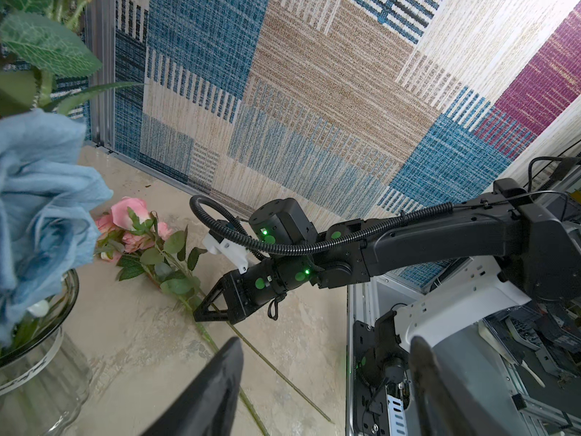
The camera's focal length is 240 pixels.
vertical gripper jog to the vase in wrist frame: down by 12 cm
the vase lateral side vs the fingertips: left
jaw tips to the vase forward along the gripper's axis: 6 cm
